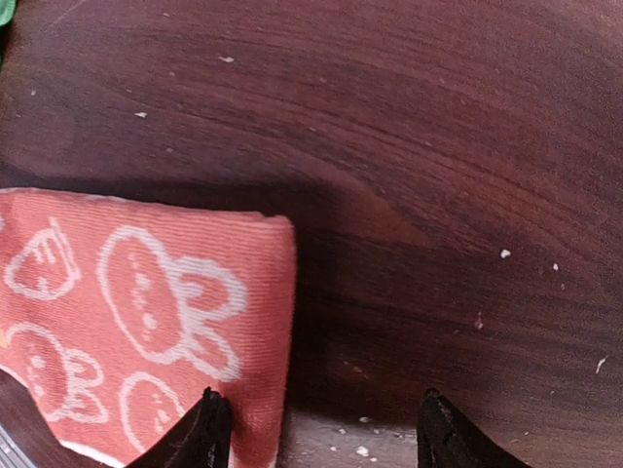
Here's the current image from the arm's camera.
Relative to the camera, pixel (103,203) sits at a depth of 10.7 centimetres.
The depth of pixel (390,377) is 10.8 centimetres.
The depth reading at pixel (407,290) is 10.7 centimetres.
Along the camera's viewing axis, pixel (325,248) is 11.3 centimetres out.
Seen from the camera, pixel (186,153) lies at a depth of 12.4 centimetres.
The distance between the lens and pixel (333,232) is 11.2 centimetres.
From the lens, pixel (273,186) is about 11.7 centimetres away.
